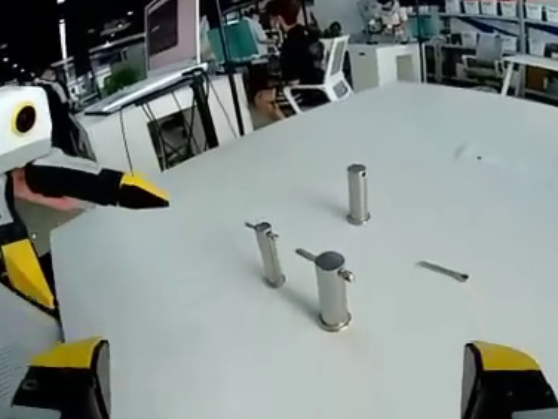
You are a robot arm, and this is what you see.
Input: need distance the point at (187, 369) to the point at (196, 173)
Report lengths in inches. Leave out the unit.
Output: 15.8
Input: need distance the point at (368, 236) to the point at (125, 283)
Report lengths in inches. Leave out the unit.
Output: 10.6
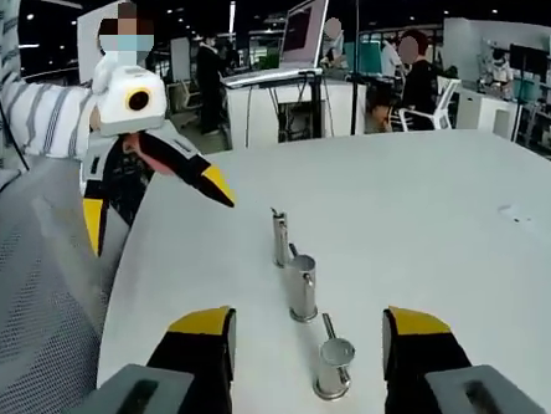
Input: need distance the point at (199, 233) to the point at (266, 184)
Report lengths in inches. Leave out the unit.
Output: 6.3
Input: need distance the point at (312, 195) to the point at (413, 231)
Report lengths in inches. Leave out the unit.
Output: 6.6
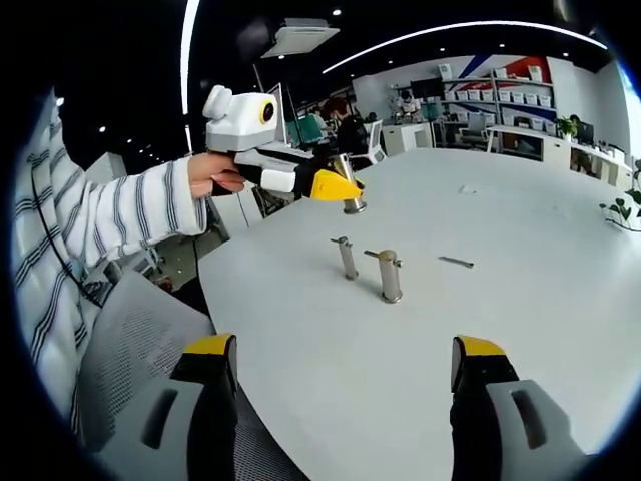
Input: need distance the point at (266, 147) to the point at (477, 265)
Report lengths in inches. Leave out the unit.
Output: 12.4
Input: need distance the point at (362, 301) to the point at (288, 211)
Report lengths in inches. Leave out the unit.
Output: 16.6
